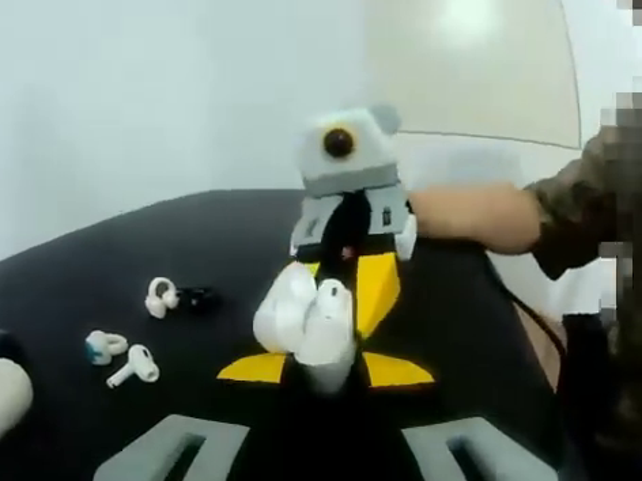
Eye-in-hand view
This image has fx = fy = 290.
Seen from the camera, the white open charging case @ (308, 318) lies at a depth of 4.8 inches.
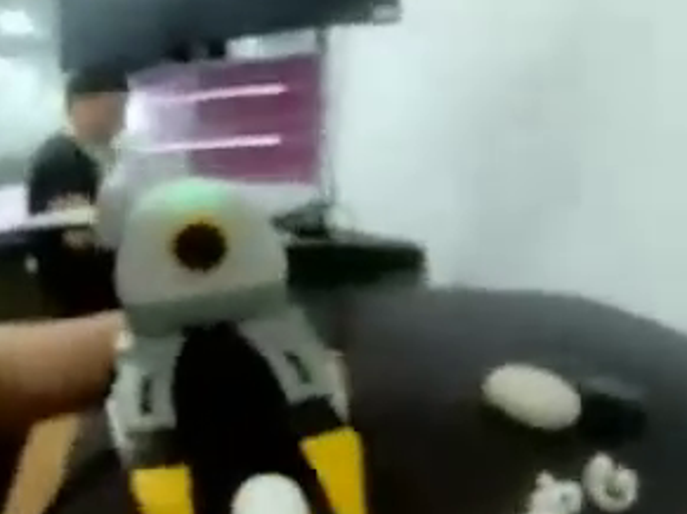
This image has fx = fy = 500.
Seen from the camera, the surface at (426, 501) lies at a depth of 7.6 inches.
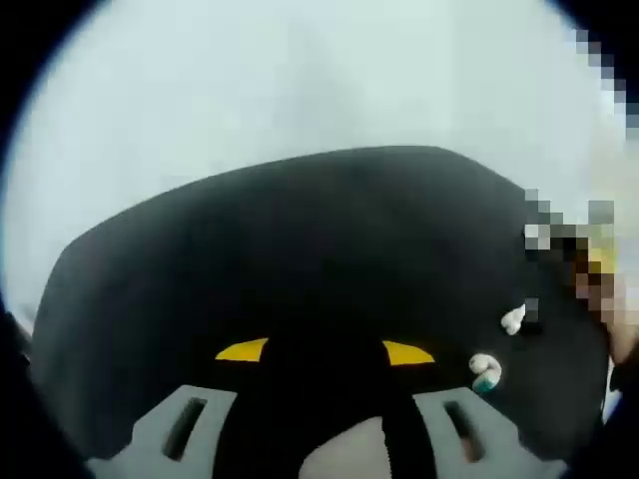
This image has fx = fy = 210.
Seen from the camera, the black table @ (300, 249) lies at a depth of 7.4 inches.
